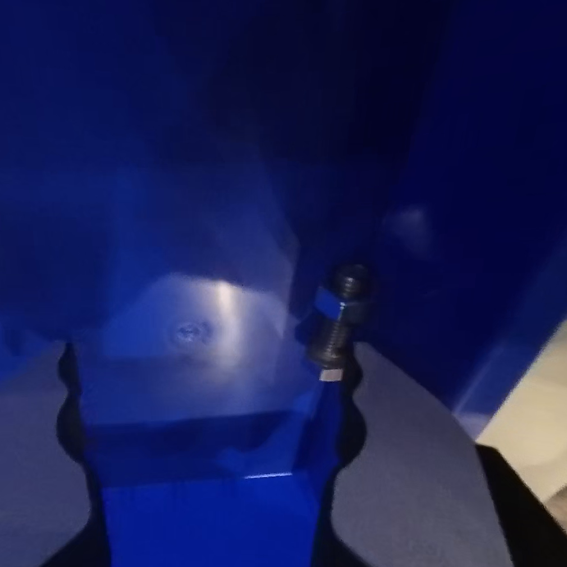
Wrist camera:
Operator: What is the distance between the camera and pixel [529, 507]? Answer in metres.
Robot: Approximately 0.078 metres.
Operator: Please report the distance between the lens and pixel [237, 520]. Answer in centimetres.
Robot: Close to 18.7 centimetres.
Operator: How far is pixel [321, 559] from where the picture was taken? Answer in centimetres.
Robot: Roughly 6.9 centimetres from the viewpoint.
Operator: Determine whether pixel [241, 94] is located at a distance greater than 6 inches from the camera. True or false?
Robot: False
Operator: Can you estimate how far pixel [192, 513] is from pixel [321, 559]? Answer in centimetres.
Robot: Best guess: 13.9 centimetres.
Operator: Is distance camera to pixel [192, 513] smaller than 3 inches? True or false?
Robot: False
